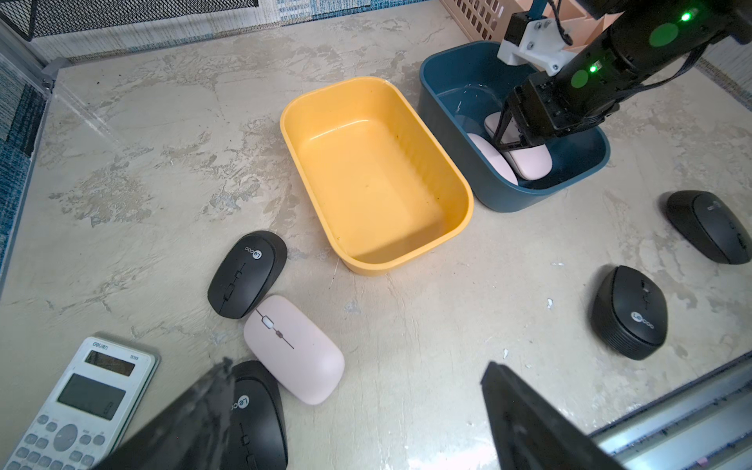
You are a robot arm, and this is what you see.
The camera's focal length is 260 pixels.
Relative to my fingers, the white-and-grey calculator is on my left.
The fingertips would draw level with the white-and-grey calculator after a forward move of 8.3cm.
